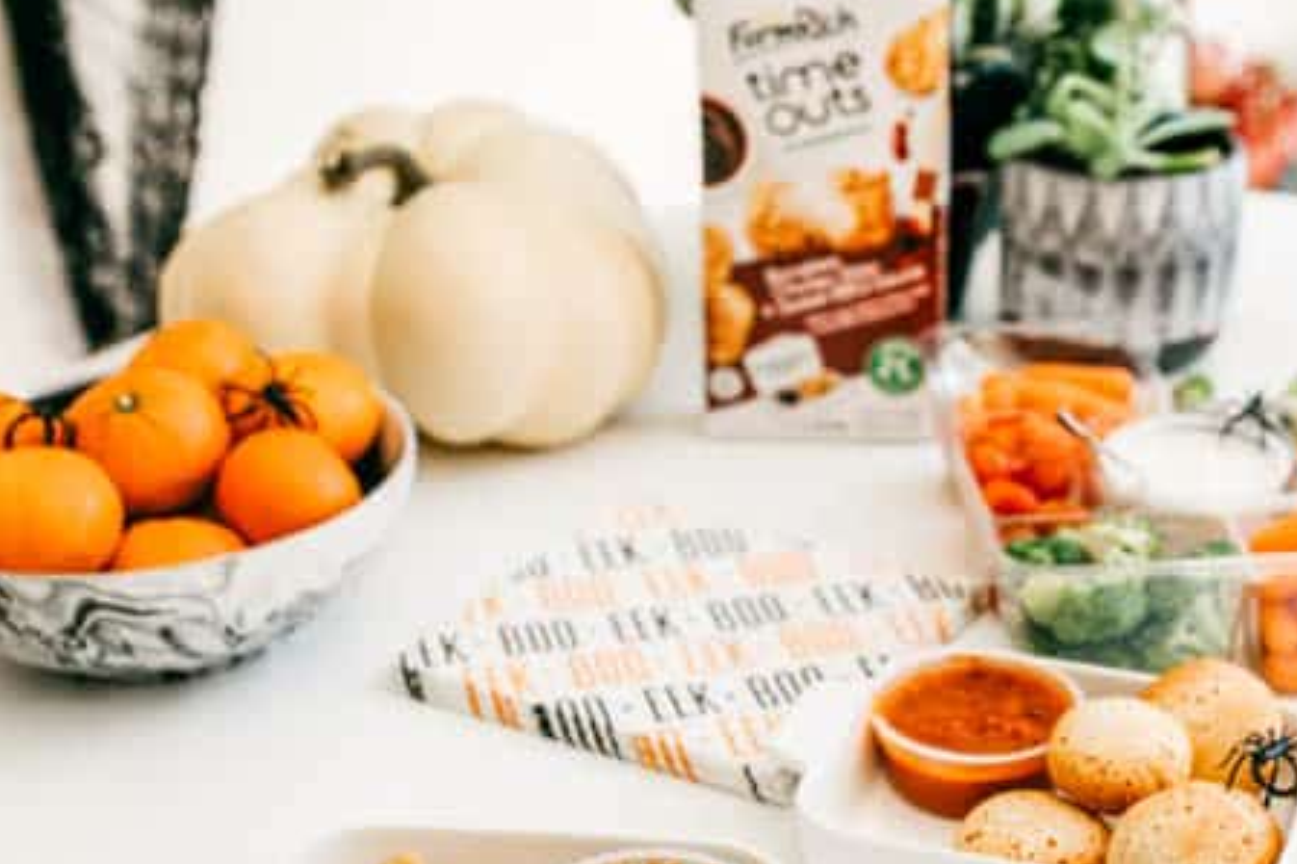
The distance from the camera to the cardboard snack box at <821, 200> is 1.21 m.
